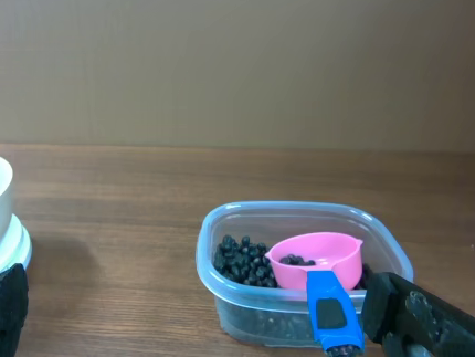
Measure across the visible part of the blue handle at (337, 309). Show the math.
Real size ≈ 2.6 cm
Endpoints: (309, 315), (354, 307)
Size in pixels = √((354 - 309)² + (315 - 307)²) = 46 px
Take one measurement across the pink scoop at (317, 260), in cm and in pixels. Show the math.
Real size ≈ 7.2 cm
Endpoints: (271, 259), (360, 261)
Size in pixels = √((360 - 271)² + (261 - 259)²) = 89 px
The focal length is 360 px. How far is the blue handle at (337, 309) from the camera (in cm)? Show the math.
Distance = focal length · real size / size in pixels = 360 · 2.6 / 46 = 20.3 cm
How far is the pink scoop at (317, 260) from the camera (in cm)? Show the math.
Distance = focal length · real size / size in pixels = 360 · 7.2 / 89 = 29.1 cm
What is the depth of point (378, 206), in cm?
46.9
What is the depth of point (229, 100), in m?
0.601
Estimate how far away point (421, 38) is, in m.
0.544
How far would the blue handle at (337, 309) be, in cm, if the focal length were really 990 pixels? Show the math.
Distance = focal length · real size / size in pixels = 990 · 2.6 / 46 = 56.0 cm
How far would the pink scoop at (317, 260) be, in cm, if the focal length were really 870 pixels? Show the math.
Distance = focal length · real size / size in pixels = 870 · 7.2 / 89 = 70.4 cm
